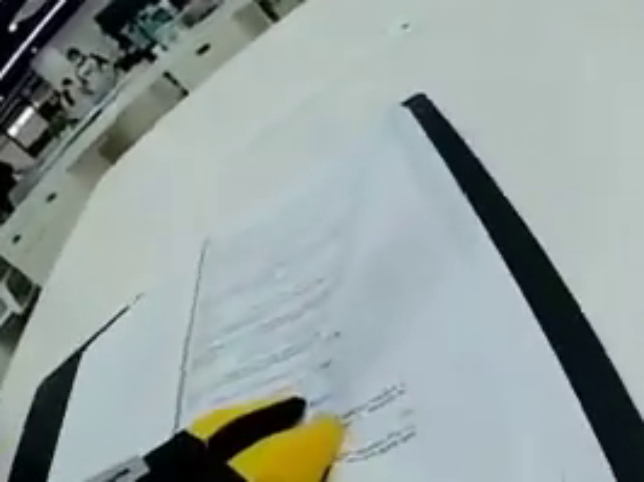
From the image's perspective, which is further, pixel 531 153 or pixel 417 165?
pixel 417 165

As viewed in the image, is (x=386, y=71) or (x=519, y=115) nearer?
(x=519, y=115)

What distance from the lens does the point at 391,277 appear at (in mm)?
226

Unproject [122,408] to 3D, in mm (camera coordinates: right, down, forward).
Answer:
(-135, 110, 314)

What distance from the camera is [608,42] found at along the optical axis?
0.853ft

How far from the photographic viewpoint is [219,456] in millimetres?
185

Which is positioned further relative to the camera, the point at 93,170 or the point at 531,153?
the point at 93,170

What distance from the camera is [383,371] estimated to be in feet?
0.621

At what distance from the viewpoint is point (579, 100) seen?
0.242 metres

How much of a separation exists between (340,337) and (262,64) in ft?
2.176

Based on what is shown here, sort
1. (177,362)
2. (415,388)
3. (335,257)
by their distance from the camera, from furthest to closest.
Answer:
(177,362), (335,257), (415,388)

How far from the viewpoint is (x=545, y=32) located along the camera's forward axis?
0.311 meters

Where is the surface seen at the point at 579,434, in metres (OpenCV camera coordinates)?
(0.074, 0.052, 0.124)

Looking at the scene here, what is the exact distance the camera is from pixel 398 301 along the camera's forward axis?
0.212 metres

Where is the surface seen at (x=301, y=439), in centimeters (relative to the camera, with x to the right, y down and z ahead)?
(-0.7, 6.9, 16.8)

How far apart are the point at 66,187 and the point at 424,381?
8.837 feet

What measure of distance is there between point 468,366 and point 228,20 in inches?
91.34

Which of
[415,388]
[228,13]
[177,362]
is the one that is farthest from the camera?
[228,13]

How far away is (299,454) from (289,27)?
86.0 cm

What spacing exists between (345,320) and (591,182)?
0.415 ft

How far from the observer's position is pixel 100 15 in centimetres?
505.4

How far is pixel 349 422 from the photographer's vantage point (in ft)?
0.596

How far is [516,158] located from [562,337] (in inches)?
4.44
